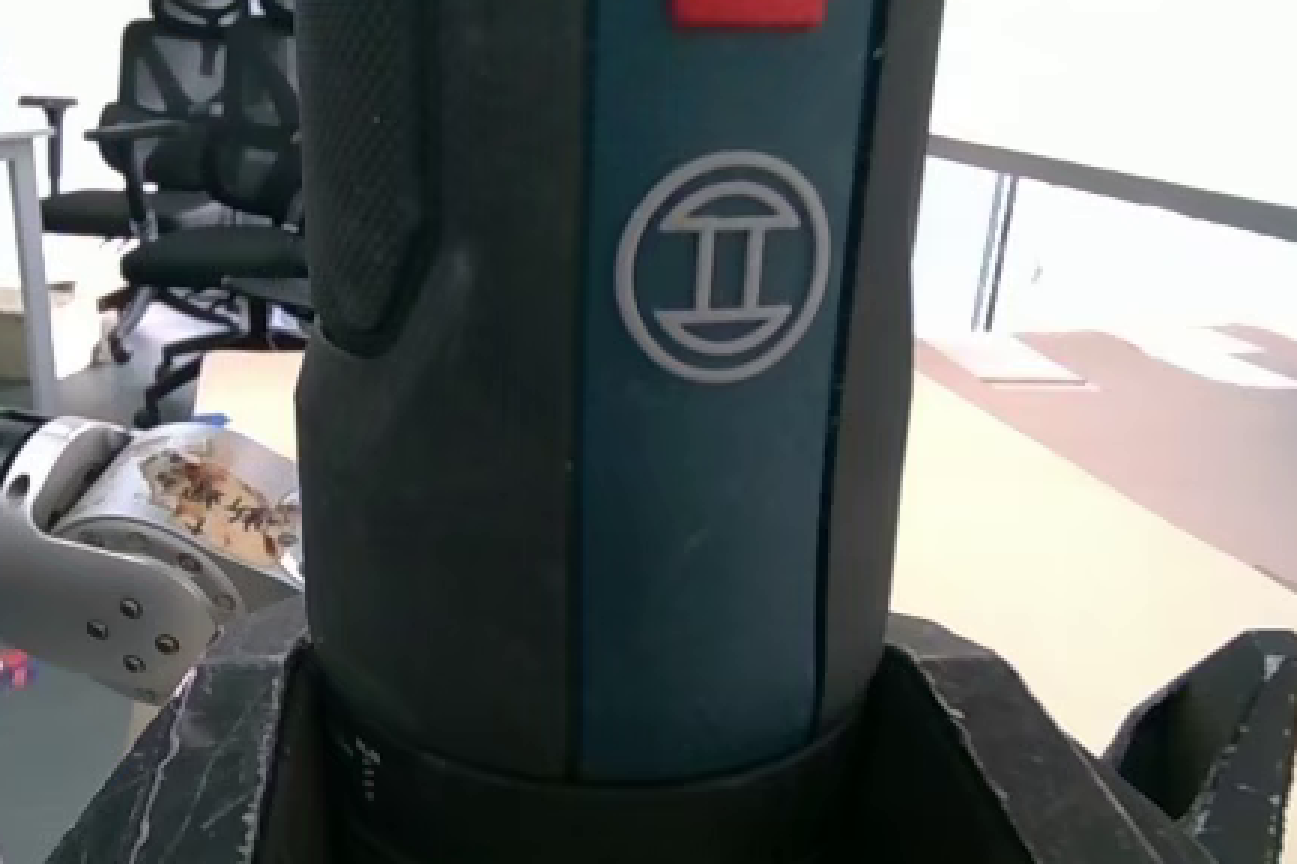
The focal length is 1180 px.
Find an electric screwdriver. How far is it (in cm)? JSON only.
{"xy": [623, 28], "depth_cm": 5.6}
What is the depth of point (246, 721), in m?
0.07
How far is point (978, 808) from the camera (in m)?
0.07
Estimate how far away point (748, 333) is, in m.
0.06
